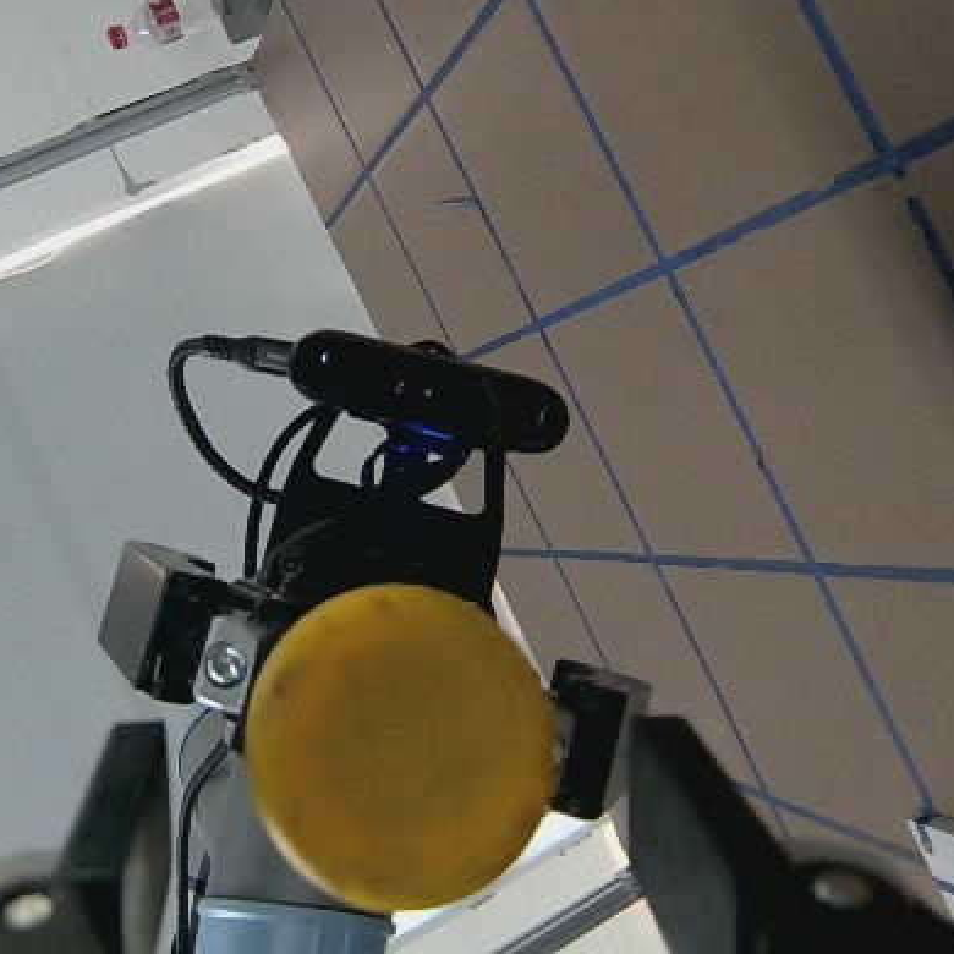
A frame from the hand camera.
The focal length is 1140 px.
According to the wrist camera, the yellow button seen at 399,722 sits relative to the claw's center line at 0.4 inches up.
